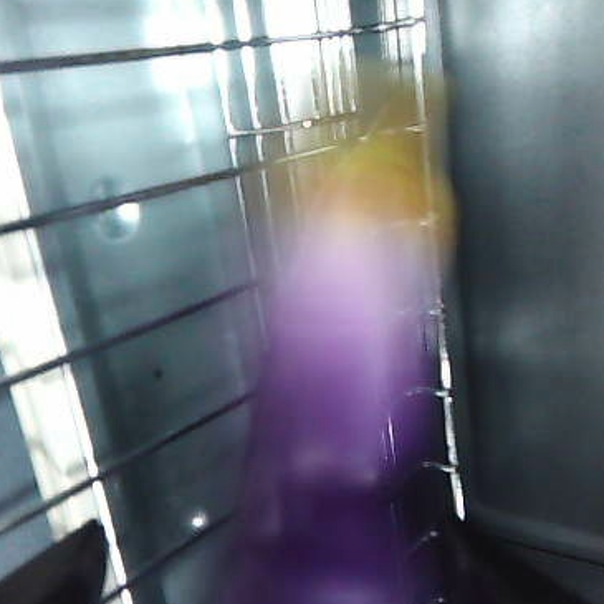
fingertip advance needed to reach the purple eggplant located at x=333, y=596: 2 cm.
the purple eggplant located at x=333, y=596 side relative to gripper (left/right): Right.
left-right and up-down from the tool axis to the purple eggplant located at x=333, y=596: Right: 1 cm, then down: 3 cm.
